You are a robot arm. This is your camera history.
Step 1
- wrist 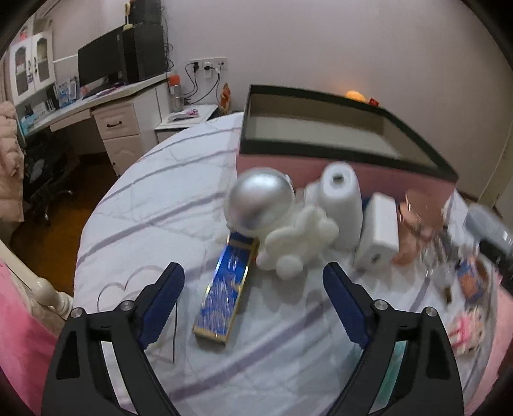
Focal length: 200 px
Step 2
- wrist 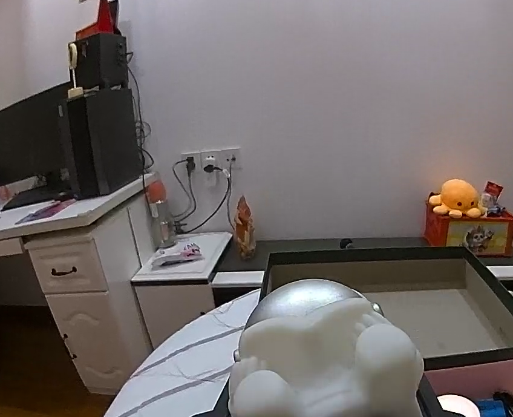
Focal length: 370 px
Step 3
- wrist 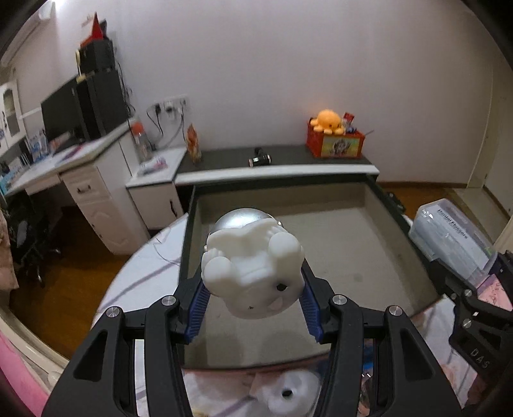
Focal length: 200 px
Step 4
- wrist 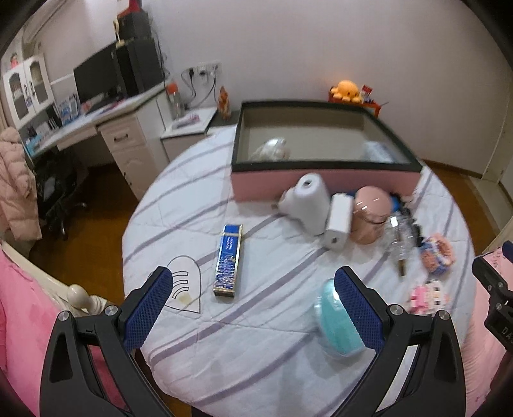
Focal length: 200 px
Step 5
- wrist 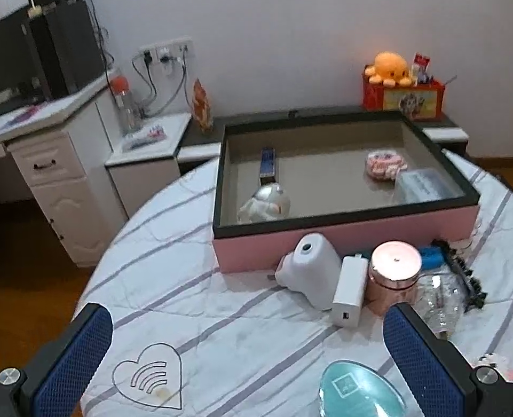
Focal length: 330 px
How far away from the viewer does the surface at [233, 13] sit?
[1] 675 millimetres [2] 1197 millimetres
2
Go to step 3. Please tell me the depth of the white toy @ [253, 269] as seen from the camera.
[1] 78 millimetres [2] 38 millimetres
1
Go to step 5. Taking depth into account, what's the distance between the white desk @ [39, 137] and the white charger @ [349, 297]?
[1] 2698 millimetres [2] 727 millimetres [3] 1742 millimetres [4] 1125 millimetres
4
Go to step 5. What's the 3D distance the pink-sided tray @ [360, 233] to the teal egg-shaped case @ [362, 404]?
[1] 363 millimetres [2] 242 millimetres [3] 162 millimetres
3
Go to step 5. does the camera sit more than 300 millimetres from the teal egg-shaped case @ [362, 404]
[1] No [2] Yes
1
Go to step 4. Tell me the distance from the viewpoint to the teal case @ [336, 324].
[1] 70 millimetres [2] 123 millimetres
2
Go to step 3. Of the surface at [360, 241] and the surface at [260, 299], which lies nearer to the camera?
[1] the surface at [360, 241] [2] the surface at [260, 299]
2
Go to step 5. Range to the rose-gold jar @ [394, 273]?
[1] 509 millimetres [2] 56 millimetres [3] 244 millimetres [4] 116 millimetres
3
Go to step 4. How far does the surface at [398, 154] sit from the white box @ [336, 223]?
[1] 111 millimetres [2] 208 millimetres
2
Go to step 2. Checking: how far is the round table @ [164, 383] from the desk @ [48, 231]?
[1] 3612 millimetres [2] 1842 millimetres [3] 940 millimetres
3
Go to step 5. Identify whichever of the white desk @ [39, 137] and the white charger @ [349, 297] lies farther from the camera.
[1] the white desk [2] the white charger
1
